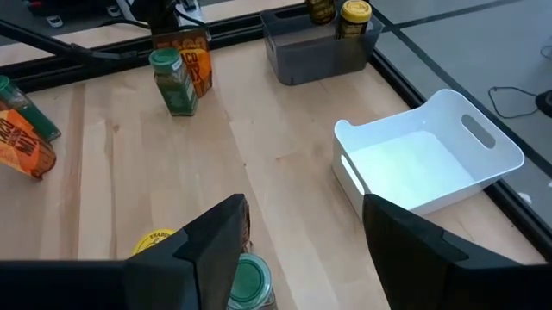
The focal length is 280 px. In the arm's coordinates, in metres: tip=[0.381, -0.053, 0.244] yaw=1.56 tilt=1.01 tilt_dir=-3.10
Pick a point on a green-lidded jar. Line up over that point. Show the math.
Green-lidded jar: pixel (248, 280)
Going straight down, the gripper lands at: (305, 308)
Offset right in the image ~ -0.046 m
Offset up in the image ~ 0.005 m
Image right, in the arm's axes = (cos(yaw), sin(yaw)) = (cos(1.56), sin(1.56)) = (0.011, 1.000)
Image up, in the arm's axes = (-sin(yaw), cos(yaw)) = (-1.000, 0.011)
Move = offset right * image right + offset up * image up = -0.046 * (0.011, 1.000) + 0.005 * (-1.000, 0.011) = (-0.006, -0.046) m
Target = tip + move = (0.381, -0.053) + (-0.006, -0.046) = (0.375, -0.099) m
Length of the move = sqrt((-0.006)**2 + (-0.046)**2) = 0.046 m
Lined up before moving (within 0.02 m)? 0.046 >= 0.02, so no
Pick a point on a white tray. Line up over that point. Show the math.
White tray: pixel (496, 155)
Going straight down, the gripper lands at: (305, 308)
Offset right in the image ~ 0.249 m
Offset up in the image ~ 0.161 m
Image right, in the arm's axes = (cos(yaw), sin(yaw)) = (cos(1.56), sin(1.56)) = (0.011, 1.000)
Image up, in the arm's axes = (-sin(yaw), cos(yaw)) = (-1.000, 0.011)
Move = offset right * image right + offset up * image up = 0.249 * (0.011, 1.000) + 0.161 * (-1.000, 0.011) = (-0.158, 0.251) m
Target = tip + move = (0.381, -0.053) + (-0.158, 0.251) = (0.223, 0.198) m
Length of the move = sqrt((-0.158)**2 + 0.251**2) = 0.297 m
Lined up before moving (within 0.02 m)? 0.297 >= 0.02, so no
